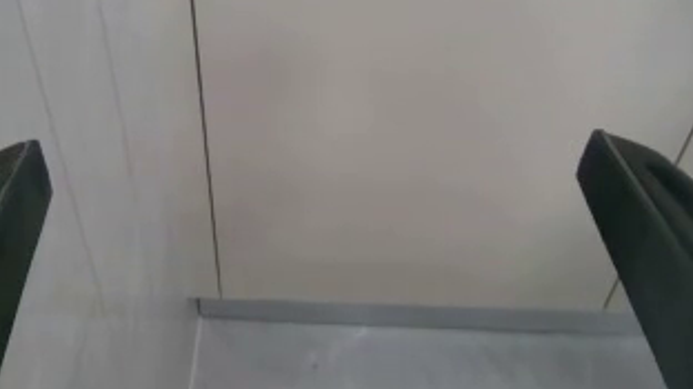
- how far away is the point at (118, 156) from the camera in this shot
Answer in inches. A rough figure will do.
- approximately 16 in
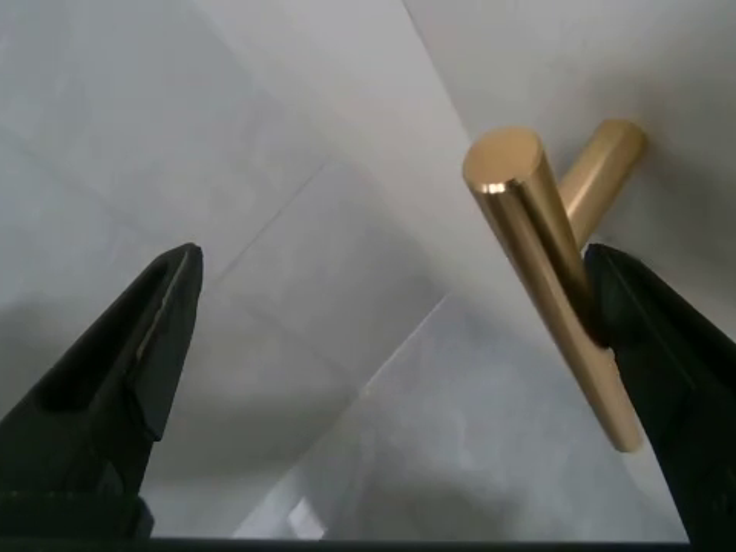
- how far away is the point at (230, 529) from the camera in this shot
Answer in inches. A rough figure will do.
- approximately 36 in
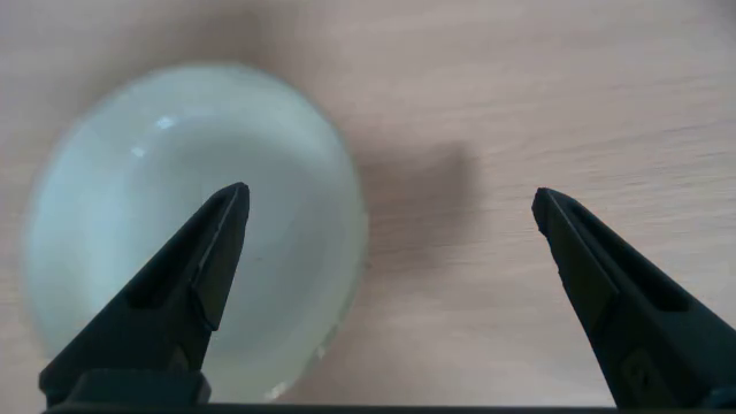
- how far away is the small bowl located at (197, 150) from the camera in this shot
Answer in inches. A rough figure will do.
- approximately 8 in
